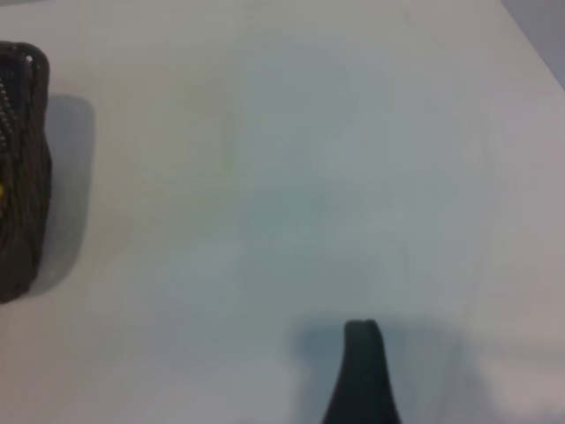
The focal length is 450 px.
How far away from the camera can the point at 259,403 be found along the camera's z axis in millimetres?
296

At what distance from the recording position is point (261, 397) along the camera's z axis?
298mm
